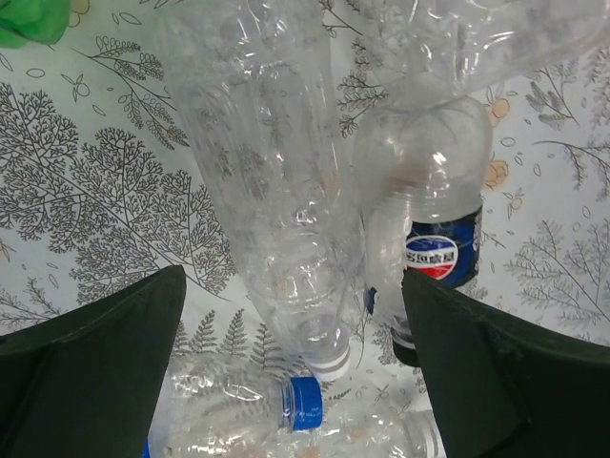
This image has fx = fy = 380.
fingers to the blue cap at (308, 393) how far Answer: ~0.108 meters
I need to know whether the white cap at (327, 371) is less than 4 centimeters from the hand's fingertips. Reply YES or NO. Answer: NO
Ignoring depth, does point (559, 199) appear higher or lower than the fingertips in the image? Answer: higher
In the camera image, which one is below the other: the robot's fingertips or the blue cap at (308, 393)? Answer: the blue cap at (308, 393)
